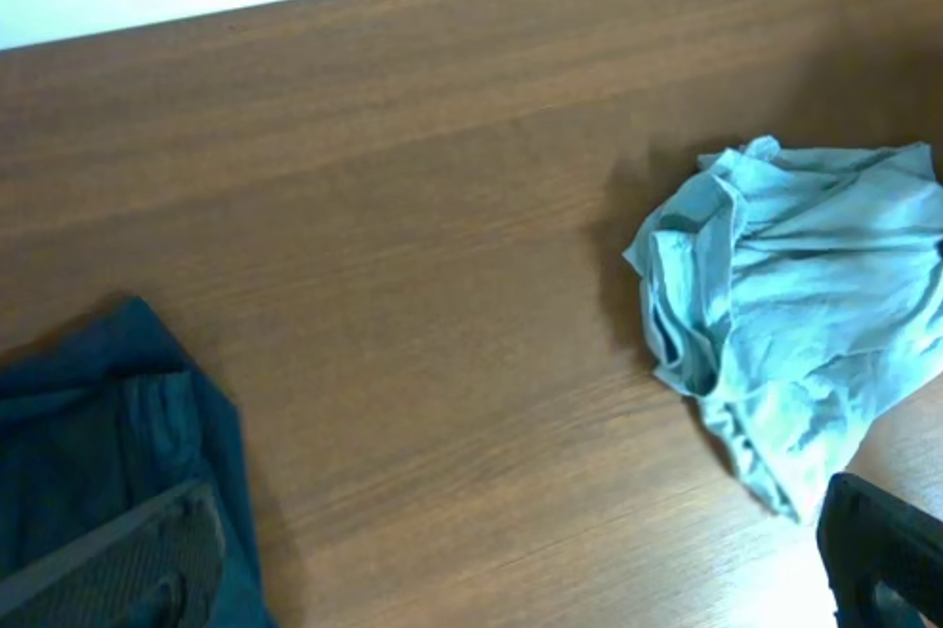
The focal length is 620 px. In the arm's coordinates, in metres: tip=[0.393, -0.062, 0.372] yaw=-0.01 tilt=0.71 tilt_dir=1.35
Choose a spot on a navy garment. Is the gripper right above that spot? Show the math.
Navy garment: pixel (58, 441)
Going straight down, the gripper lands at: (432, 452)
Error right in the picture: about -0.232 m
Error up in the picture: about 0.005 m
Picture right, in the arm's axes = (cos(yaw), sin(yaw)) = (cos(-0.01), sin(-0.01)) = (1.000, -0.010)
Picture up, in the arm's axes = (-sin(yaw), cos(yaw)) = (0.010, 1.000)
Move = error right * picture right + error up * picture up = -0.232 * (1.000, -0.010) + 0.005 * (0.010, 1.000) = (-0.232, 0.007) m
New position = tip + move = (0.393, -0.062) + (-0.232, 0.007) = (0.161, -0.055) m
Distance to move = sqrt((-0.232)^2 + 0.007^2) = 0.232 m
Lined up (within 0.02 m)? 0.232 >= 0.02, so no
